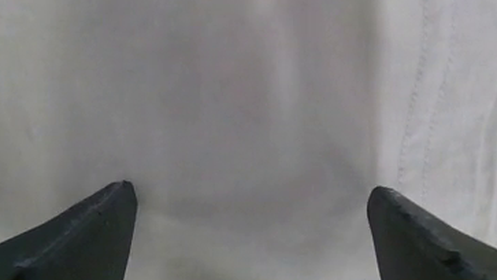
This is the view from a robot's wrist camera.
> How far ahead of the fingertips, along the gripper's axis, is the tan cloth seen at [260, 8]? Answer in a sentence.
Along the gripper's pointing direction, the tan cloth seen at [260, 8] lies ahead of the fingertips by 3.9 cm.
